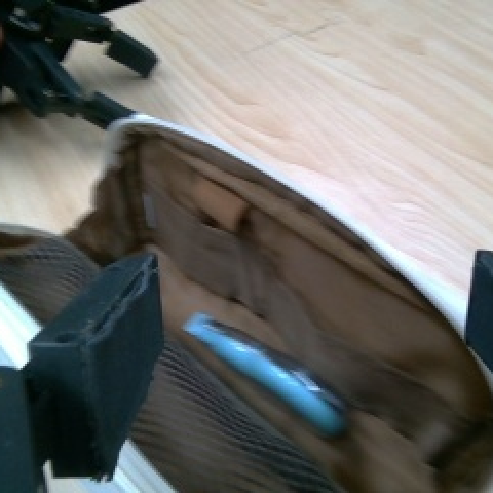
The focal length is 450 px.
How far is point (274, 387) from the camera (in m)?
0.219
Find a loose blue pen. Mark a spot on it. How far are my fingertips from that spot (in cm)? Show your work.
Where the fingertips would meet: at (311, 272), depth ≈ 11.2 cm
Loose blue pen: at (268, 370), depth ≈ 22.2 cm
Forward = object depth - fingertip depth = 22.2 - 11.2 = 11.0 cm
Right of the fingertips ≈ -1.3 cm
Down from the fingertips ≈ 5.5 cm
Straight-line distance = √(forward² + right² + down²) = √(11.0² + (-1.3)² + 5.5²) = 12.4 cm
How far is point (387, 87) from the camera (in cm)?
37.0
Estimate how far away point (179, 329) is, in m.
0.245
